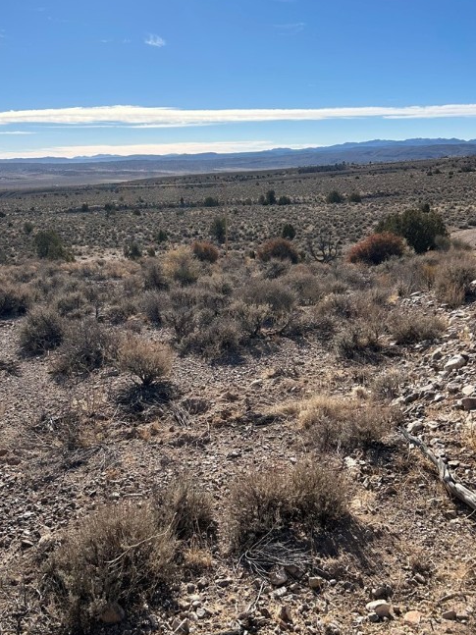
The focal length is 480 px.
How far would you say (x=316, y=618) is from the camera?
3530 mm

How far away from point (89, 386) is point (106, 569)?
17.3 ft

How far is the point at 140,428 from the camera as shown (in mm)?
6867

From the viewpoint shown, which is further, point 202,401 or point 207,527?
point 202,401

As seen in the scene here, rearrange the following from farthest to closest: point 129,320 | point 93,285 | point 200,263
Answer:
point 200,263 > point 93,285 > point 129,320

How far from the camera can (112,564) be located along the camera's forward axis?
374 centimetres

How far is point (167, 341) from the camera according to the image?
10935mm

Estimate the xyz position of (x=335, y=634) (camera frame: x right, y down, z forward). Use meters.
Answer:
(0.69, 2.26, 3.39)

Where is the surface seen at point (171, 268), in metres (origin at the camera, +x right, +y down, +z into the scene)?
(-2.52, -1.85, 18.18)

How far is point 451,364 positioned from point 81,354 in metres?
6.83

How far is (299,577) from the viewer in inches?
155

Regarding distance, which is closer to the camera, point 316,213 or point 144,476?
point 144,476

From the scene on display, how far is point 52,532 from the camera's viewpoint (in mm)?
4617

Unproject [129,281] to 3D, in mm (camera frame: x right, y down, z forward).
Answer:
(-3906, -1298, 17201)

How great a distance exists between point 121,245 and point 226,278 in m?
17.4

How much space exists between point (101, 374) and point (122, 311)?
449 cm

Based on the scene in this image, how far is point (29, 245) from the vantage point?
3080cm

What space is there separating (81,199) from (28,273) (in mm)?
63491

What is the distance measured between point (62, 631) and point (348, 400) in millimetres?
4942

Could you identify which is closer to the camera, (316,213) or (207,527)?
(207,527)

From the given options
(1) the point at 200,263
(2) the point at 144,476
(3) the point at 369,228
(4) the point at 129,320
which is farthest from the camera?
(3) the point at 369,228

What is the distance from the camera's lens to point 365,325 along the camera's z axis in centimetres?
1001

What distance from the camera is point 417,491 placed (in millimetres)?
4971
